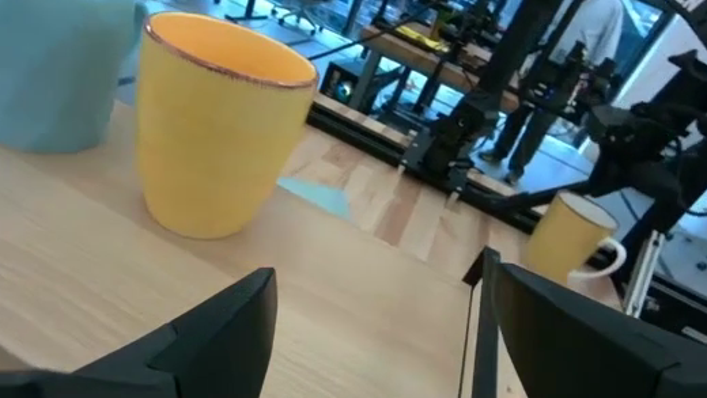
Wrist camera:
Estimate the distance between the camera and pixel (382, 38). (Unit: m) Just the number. 2.022
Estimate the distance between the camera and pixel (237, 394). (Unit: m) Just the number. 0.077
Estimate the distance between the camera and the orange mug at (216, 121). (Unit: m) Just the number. 0.198
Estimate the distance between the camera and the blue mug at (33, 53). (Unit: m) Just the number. 0.221
